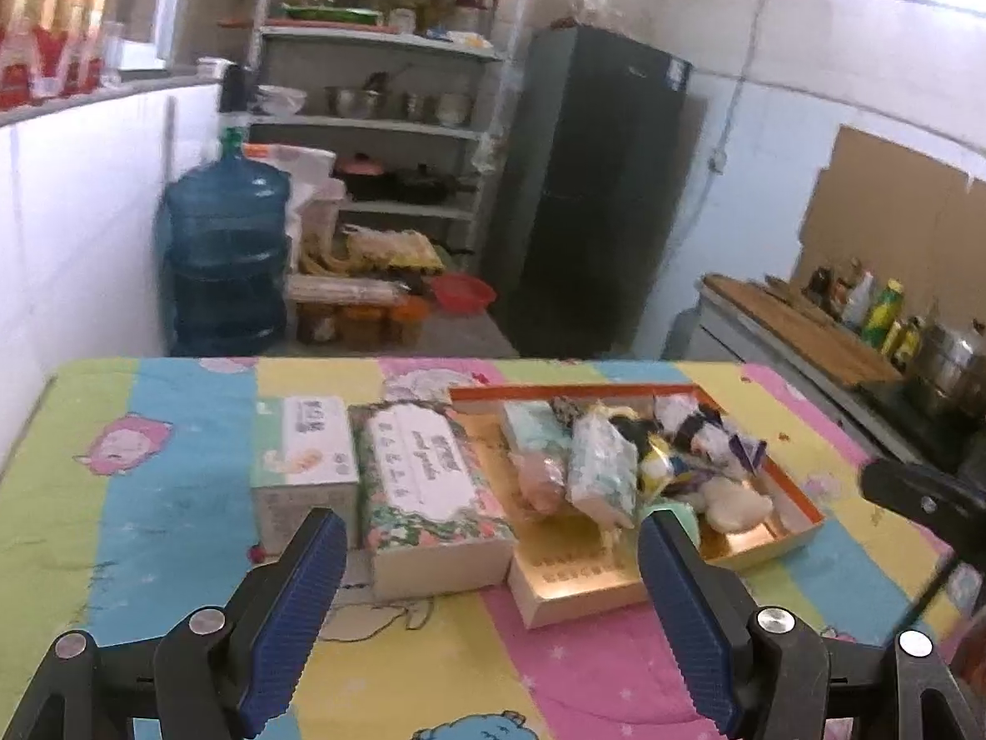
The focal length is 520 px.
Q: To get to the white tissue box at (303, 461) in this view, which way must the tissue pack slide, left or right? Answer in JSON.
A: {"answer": "left"}
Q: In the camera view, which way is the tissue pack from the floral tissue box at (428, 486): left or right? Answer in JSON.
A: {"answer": "right"}
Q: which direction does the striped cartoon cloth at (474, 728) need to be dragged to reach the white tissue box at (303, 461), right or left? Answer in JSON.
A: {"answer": "left"}
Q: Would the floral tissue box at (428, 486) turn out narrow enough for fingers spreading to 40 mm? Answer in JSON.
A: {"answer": false}
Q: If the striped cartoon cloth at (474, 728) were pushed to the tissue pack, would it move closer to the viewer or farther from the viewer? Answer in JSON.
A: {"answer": "farther"}
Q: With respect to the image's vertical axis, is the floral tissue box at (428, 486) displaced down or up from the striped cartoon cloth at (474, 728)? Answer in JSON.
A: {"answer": "up"}
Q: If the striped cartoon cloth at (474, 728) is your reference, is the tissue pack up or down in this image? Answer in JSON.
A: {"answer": "up"}
